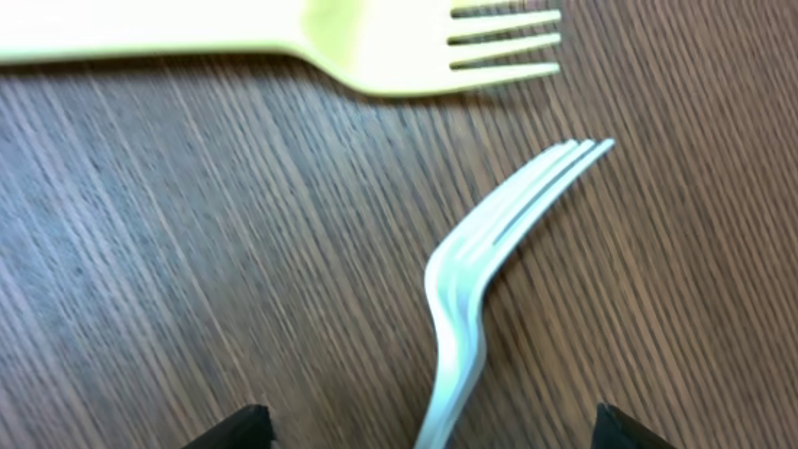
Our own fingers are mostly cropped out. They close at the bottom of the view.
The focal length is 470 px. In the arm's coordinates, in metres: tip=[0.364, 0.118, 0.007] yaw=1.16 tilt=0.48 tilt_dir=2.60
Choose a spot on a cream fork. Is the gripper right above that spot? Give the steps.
Cream fork: at (374, 41)
Spot straight below the gripper: (426, 403)
Offset right in the picture ~ -0.013 m
Offset up in the picture ~ 0.086 m
Picture right, in the arm's axes = (cos(yaw), sin(yaw)) = (cos(1.16), sin(1.16)) = (0.399, 0.917)
Picture up, in the arm's axes = (-sin(yaw), cos(yaw)) = (-0.917, 0.399)
Move = offset right * picture right + offset up * picture up = -0.013 * (0.399, 0.917) + 0.086 * (-0.917, 0.399) = (-0.084, 0.022) m
New position = tip + move = (0.364, 0.118) + (-0.084, 0.022) = (0.280, 0.140) m
Distance to move = sqrt((-0.084)**2 + 0.022**2) = 0.087 m
Lined up (within 0.02 m)? 0.087 >= 0.02, so no
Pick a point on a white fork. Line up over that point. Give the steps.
White fork: at (478, 245)
Spot straight below the gripper: (426, 403)
Offset right in the picture ~ 0.012 m
Offset up in the picture ~ 0.038 m
Picture right, in the arm's axes = (cos(yaw), sin(yaw)) = (cos(1.16), sin(1.16)) = (0.399, 0.917)
Picture up, in the arm's axes = (-sin(yaw), cos(yaw)) = (-0.917, 0.399)
Move = offset right * picture right + offset up * picture up = 0.012 * (0.399, 0.917) + 0.038 * (-0.917, 0.399) = (-0.030, 0.026) m
New position = tip + move = (0.364, 0.118) + (-0.030, 0.026) = (0.334, 0.144) m
Distance to move = sqrt((-0.030)**2 + 0.026**2) = 0.040 m
Lined up before the move (within 0.02 m)? 0.040 >= 0.02, so no
